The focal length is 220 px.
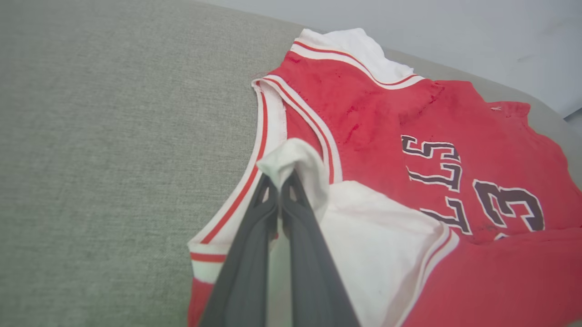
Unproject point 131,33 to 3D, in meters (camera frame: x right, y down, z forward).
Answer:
(-0.153, -0.119, 0.211)

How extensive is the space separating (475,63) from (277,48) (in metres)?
0.66

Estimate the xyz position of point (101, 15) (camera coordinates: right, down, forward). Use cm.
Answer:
(-19.3, -14.5, 22.0)

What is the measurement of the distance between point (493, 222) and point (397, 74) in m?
0.18

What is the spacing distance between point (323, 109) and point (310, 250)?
0.15 m

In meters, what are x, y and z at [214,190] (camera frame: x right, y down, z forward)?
(-0.047, 0.022, 0.140)

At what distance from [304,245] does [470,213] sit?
0.612 ft

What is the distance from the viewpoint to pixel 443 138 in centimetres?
22.7

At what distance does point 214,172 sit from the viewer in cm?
14.7

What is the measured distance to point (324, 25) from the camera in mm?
503

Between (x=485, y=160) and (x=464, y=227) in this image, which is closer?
(x=464, y=227)

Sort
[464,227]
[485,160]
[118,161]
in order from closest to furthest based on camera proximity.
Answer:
[118,161]
[464,227]
[485,160]

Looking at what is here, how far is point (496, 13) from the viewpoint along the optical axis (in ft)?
1.65

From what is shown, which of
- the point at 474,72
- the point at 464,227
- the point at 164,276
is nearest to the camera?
the point at 164,276

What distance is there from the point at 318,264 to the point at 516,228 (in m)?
0.23

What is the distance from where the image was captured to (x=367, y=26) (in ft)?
1.69

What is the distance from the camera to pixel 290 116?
189 mm

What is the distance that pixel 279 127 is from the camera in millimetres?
180

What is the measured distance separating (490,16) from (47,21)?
80.3 cm

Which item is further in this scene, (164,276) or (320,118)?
(320,118)

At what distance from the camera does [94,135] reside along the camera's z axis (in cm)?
14.0

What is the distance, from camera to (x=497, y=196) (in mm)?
201

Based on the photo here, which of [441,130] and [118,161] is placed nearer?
[118,161]
